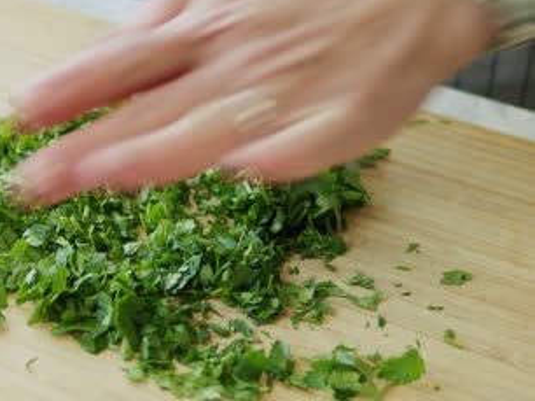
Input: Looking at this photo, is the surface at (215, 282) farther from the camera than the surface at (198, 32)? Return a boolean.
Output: True
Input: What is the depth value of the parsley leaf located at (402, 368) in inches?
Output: 27.8 in
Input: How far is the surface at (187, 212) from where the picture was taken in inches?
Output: 31.1 in
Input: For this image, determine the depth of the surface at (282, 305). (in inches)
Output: 29.1 in
